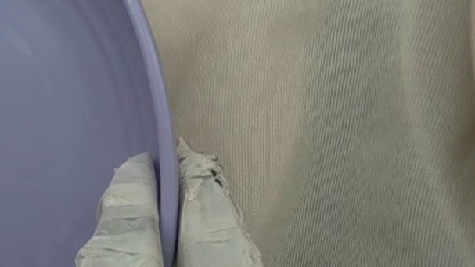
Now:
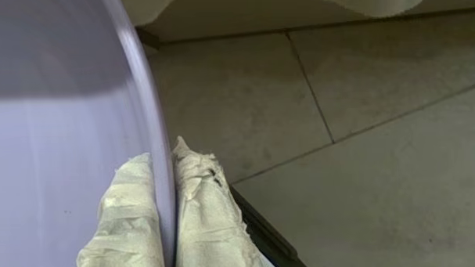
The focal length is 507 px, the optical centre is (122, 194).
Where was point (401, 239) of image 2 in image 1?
out of view
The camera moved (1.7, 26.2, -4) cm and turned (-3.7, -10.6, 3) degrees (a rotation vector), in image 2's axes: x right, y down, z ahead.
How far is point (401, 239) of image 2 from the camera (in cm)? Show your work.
Match in image 1: out of view, so can't triangulate
Depth ~ 59.6 cm
